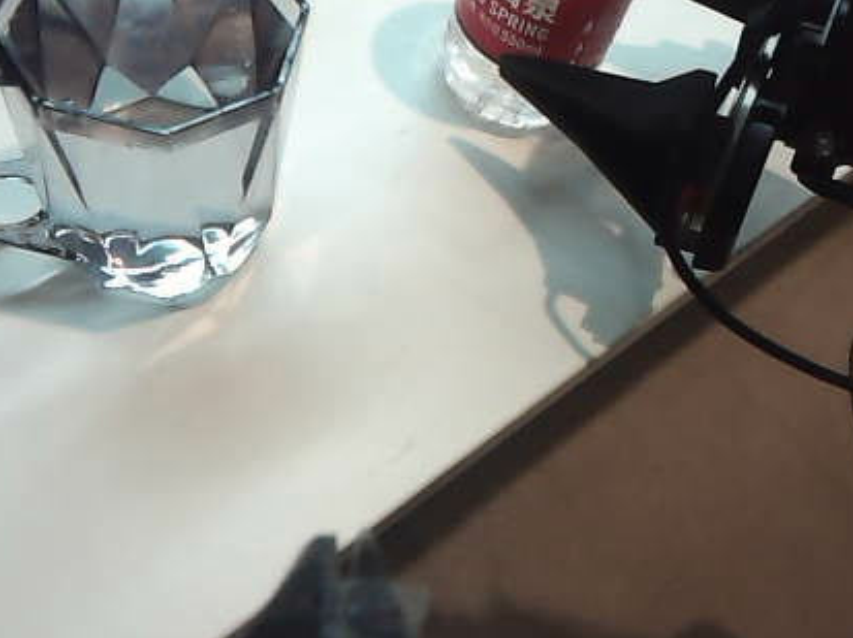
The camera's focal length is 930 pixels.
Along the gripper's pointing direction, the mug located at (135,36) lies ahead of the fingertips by 21 centimetres.
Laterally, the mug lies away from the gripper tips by 8 centimetres to the left.
